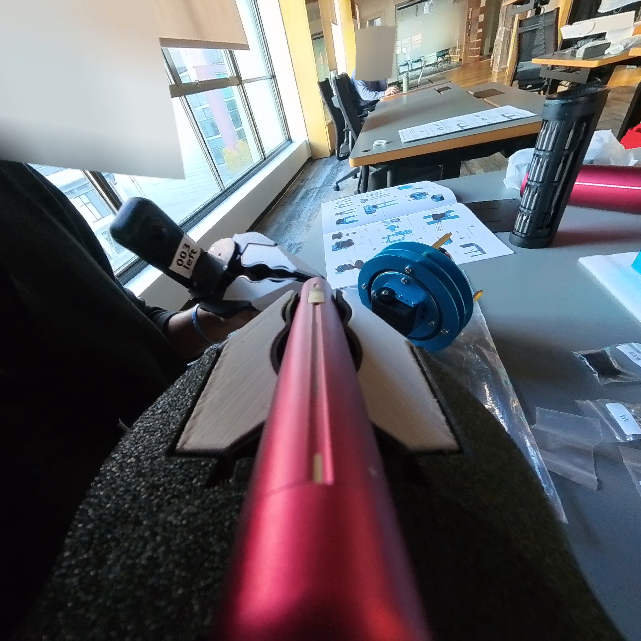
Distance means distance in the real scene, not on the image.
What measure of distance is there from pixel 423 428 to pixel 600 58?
2990 millimetres

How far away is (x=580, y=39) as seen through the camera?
2363 millimetres

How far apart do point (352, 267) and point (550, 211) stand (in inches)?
11.17

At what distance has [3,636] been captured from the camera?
0.522ft

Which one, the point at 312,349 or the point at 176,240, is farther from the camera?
the point at 176,240

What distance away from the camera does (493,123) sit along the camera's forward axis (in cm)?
95.1

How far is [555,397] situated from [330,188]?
3503 mm

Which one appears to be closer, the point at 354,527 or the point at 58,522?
the point at 354,527

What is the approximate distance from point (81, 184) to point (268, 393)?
2.241 meters

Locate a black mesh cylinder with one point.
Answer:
(555, 173)

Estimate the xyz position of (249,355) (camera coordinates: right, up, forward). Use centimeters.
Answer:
(-2.4, -1.2, 9.0)

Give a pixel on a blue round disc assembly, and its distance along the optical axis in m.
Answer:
(416, 294), 0.260 m

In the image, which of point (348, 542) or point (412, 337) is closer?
point (348, 542)

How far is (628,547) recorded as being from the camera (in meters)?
0.167

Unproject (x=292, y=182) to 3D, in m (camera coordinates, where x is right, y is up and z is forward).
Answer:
(-0.401, 1.985, 3.866)

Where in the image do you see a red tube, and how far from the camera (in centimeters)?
[607,189], 40.6 centimeters

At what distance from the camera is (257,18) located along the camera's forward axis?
11.583 feet

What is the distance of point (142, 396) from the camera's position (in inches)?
11.36

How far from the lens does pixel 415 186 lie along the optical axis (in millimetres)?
676

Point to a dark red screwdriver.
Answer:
[312, 433]

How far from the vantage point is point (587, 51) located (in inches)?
72.35

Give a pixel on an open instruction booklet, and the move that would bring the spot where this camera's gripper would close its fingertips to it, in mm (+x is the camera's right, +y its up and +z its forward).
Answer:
(399, 222), offset (161, 185, 394)
